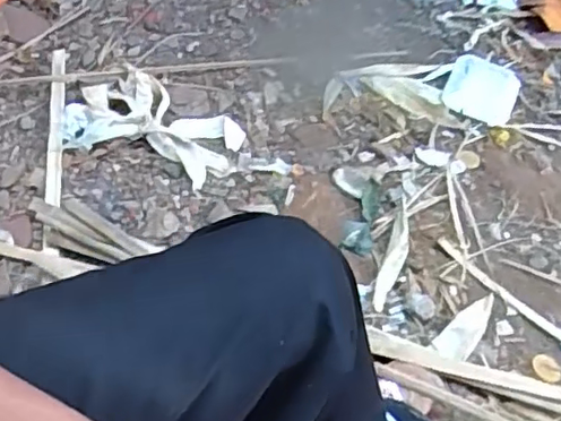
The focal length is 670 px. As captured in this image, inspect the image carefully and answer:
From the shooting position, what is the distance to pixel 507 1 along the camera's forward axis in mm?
1445

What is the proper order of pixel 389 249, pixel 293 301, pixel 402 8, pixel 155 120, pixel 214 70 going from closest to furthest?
pixel 293 301, pixel 389 249, pixel 155 120, pixel 214 70, pixel 402 8

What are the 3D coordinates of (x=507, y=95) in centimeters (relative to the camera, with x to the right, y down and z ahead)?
(41.5, -21.5, 129.4)

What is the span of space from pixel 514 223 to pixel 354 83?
1.245 feet

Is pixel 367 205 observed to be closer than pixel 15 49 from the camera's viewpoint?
Yes

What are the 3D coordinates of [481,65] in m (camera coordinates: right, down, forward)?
(0.384, -0.283, 1.340)

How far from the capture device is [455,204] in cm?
113.2

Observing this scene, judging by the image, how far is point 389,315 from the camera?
0.992 meters

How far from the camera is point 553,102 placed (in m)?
1.299

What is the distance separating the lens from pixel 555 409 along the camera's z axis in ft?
3.027

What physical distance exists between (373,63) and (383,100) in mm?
106

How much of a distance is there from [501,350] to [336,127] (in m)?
0.452

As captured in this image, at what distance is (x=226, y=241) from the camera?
1.390 ft

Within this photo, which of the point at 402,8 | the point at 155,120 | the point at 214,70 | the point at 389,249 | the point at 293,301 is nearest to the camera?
the point at 293,301

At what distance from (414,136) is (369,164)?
111 mm

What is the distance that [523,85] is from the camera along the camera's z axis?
1320 millimetres

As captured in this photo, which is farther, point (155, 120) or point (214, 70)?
point (214, 70)

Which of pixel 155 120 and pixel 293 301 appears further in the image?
pixel 155 120

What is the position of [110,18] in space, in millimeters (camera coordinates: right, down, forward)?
(-353, -400, 1344)

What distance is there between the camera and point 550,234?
1.115m

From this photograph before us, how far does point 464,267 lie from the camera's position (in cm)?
106.3
